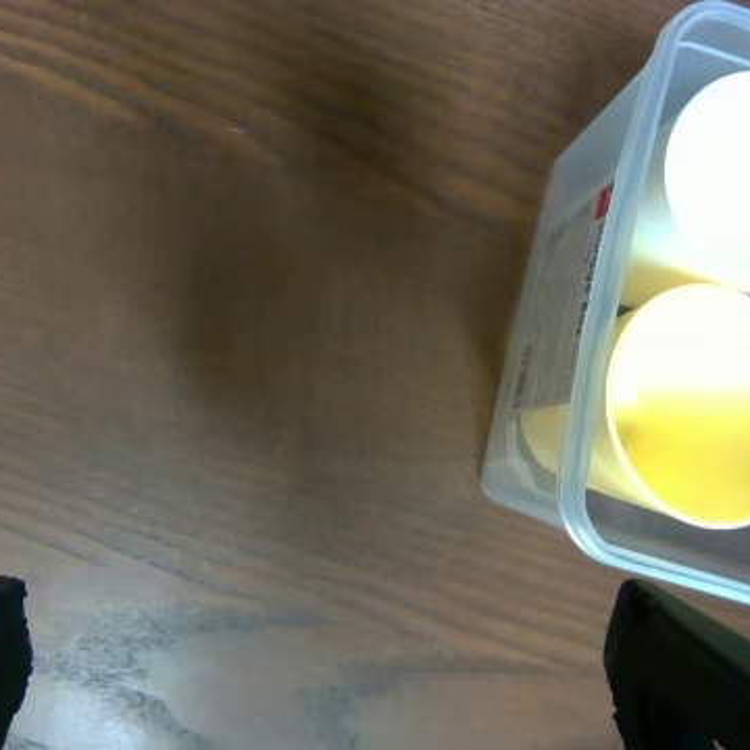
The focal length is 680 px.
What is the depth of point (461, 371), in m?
0.296
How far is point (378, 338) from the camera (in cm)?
29.3
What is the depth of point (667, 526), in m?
0.301
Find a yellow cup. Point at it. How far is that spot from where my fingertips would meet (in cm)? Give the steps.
Where the fingertips would meet: at (303, 615), depth: about 9.5 cm
Yellow cup: at (705, 446), depth: about 25.4 cm
Forward = object depth - fingertip depth = 25.4 - 9.5 = 15.9 cm
Right of the fingertips: about 15.0 cm
Down from the fingertips: about -0.7 cm
Distance = sqrt(forward^2 + right^2 + down^2) = sqrt(15.9^2 + 15.0^2 + (-0.7)^2) = 21.9 cm
